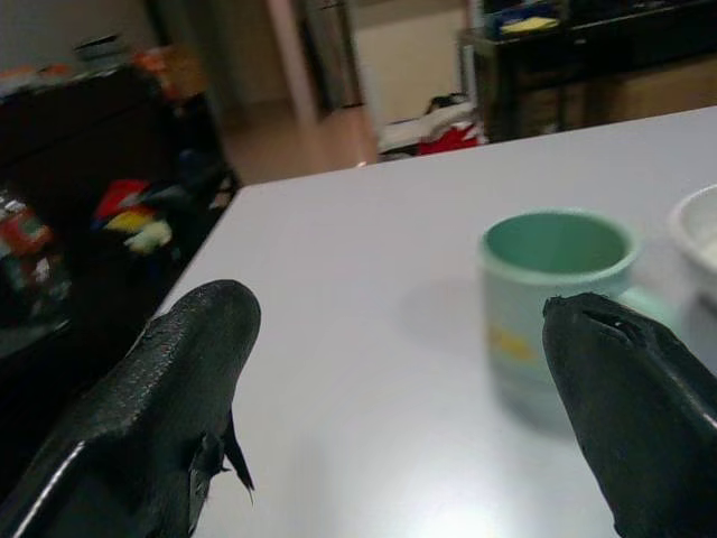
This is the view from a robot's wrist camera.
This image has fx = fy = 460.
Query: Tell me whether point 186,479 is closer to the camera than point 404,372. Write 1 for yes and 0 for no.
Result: 1
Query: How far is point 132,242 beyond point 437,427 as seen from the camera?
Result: 88.1 centimeters
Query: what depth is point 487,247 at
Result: 29.1 centimeters
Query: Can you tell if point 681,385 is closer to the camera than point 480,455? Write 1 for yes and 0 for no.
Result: 1
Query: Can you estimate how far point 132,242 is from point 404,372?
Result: 104.8 centimeters
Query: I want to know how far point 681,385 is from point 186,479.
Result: 7.2 centimeters
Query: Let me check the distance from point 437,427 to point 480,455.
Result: 3.1 centimeters
